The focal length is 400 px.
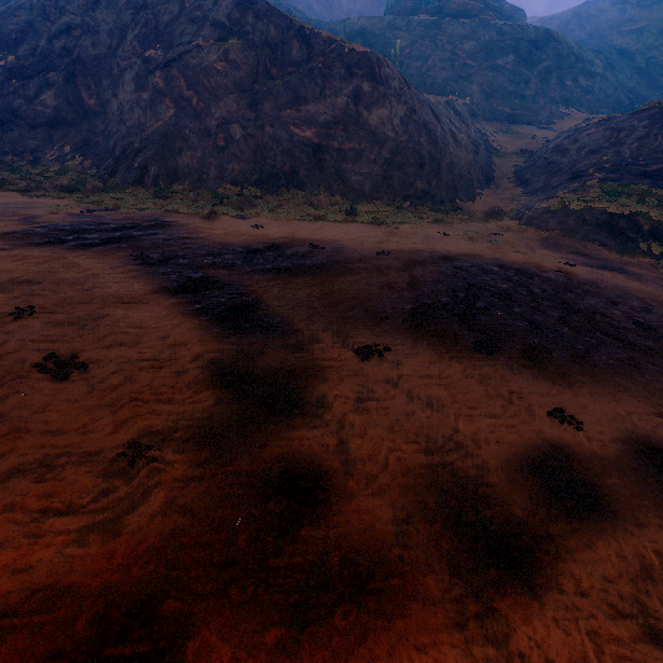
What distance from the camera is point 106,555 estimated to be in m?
4.20

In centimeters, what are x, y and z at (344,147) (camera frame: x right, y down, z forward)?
(89, -1177, 2476)

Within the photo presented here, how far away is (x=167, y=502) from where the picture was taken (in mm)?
4766

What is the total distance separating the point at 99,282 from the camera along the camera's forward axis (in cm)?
1039

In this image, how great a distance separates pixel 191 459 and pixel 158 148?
77.5 feet

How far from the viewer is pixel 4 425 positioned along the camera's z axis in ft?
18.7

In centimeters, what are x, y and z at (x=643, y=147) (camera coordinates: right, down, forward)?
(1912, -1127, 2269)

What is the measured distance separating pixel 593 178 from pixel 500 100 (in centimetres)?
3172

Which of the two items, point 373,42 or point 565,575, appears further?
point 373,42

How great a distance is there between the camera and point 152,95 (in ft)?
84.7

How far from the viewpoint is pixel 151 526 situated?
14.7ft

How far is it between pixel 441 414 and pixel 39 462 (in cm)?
546

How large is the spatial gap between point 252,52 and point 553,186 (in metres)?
22.1

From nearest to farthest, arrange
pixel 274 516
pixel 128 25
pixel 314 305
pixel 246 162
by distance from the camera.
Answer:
pixel 274 516 < pixel 314 305 < pixel 246 162 < pixel 128 25

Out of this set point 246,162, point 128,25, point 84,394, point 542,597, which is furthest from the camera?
point 128,25

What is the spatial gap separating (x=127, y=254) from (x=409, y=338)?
9.17m

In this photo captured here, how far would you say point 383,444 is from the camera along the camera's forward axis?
18.9 feet

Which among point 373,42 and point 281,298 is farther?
point 373,42

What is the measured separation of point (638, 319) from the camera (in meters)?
10.7

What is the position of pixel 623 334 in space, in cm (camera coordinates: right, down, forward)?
(744, 6, 973)

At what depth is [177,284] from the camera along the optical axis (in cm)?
1067

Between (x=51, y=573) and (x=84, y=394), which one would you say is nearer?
(x=51, y=573)

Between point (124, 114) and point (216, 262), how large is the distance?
21.5 meters
